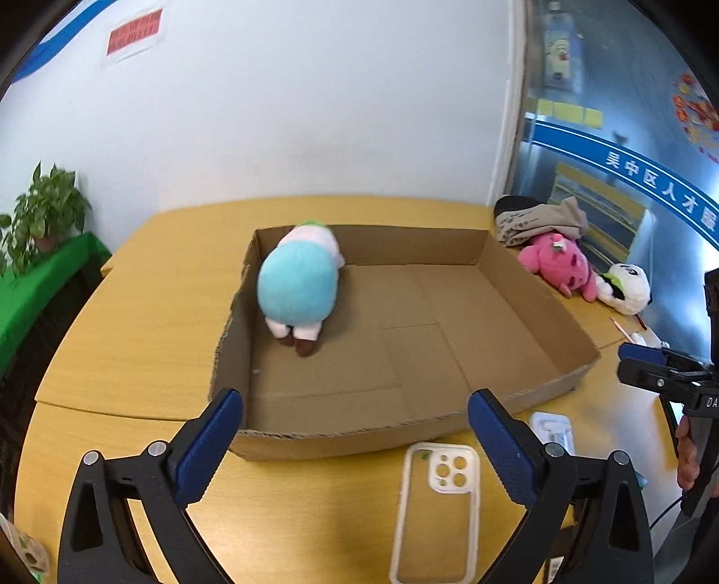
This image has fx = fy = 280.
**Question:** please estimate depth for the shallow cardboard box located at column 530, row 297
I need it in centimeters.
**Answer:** Roughly 39.1cm

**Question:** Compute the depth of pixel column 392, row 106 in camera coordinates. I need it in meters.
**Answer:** Roughly 0.725m

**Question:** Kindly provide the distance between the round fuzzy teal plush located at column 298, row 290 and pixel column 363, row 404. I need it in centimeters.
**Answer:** Roughly 13.9cm

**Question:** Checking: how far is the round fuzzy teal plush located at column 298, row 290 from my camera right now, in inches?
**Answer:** Roughly 11.4in

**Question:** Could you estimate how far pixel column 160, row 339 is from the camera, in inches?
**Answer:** Roughly 12.8in

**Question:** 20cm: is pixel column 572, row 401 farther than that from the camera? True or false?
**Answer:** True

